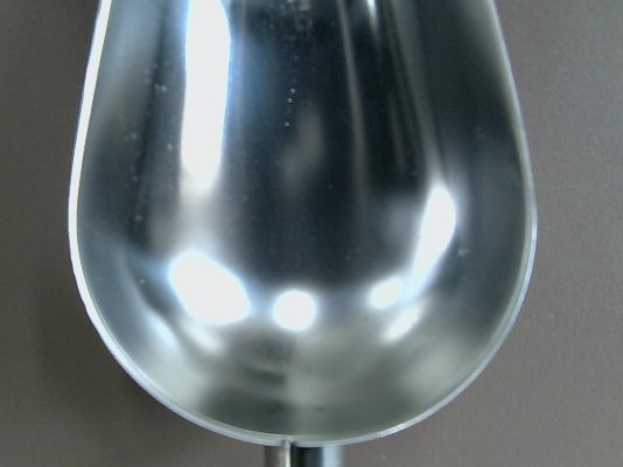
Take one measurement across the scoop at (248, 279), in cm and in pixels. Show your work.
Physical size: about 12.0 cm
Edges: (77, 279), (527, 279)
Size in the image = 527 - 77 = 450 px
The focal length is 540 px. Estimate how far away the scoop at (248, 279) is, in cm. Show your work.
Distance from the camera = focal length * physical size / size in the image = 540 * 12.0 / 450 = 14.4 cm
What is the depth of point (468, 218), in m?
0.151
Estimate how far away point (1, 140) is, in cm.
15.6
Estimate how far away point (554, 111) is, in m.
0.150
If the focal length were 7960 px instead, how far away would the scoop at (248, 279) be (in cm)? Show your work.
Distance from the camera = focal length * physical size / size in the image = 7960 * 12.0 / 450 = 212.3 cm
